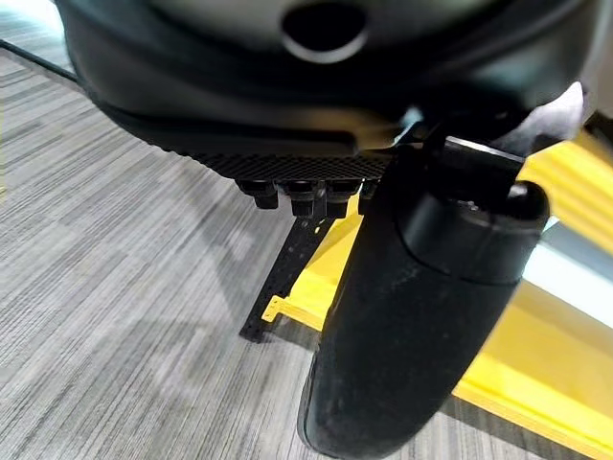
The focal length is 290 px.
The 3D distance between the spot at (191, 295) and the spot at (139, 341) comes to 131 millimetres.
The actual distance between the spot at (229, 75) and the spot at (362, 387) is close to 79 millimetres.
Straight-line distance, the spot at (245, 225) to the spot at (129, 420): 506 millimetres.
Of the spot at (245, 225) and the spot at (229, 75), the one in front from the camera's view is the spot at (229, 75).
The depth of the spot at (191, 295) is 653 millimetres.
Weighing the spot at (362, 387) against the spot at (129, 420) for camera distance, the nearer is the spot at (362, 387).
